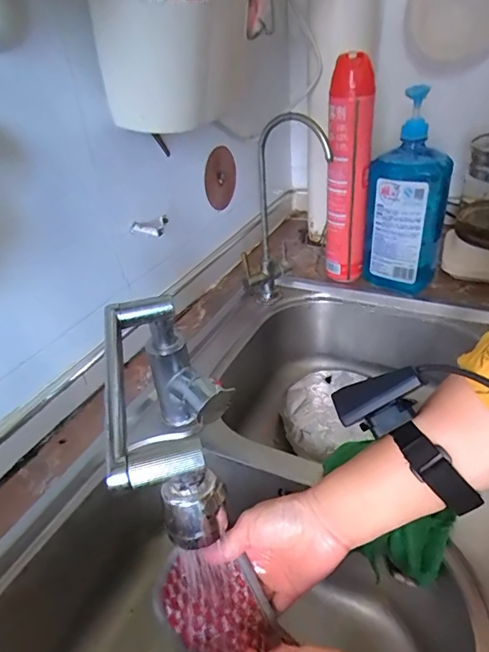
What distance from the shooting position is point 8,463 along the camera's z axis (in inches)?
19.05

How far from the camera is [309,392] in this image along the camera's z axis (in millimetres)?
714

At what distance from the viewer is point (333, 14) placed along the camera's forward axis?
2.259 feet

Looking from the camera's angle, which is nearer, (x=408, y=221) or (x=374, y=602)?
(x=374, y=602)

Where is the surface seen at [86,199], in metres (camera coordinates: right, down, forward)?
(-0.232, -0.186, 0.656)

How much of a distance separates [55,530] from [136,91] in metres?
0.454

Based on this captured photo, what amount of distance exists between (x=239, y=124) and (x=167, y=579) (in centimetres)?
66.7

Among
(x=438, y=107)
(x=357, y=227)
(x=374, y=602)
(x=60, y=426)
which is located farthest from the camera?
(x=438, y=107)

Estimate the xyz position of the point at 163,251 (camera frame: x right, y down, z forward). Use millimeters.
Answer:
(-125, -114, 685)

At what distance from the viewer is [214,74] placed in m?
0.511

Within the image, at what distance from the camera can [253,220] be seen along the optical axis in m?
0.896

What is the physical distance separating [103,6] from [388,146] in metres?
0.685

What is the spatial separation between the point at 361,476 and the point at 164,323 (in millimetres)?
239

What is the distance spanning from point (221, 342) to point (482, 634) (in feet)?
1.463

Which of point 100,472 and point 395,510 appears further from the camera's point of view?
point 100,472

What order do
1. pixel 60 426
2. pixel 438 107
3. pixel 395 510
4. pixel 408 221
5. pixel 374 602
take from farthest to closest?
pixel 438 107
pixel 408 221
pixel 60 426
pixel 374 602
pixel 395 510

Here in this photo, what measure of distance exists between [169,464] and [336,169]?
0.517m

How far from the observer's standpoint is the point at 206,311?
743 mm

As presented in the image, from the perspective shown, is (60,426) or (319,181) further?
(319,181)

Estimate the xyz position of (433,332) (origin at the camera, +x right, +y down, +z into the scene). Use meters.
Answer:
(0.287, 0.010, 0.676)

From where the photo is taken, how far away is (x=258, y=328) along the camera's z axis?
2.320 feet

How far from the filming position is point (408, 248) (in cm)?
67.3

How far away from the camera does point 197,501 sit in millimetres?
326
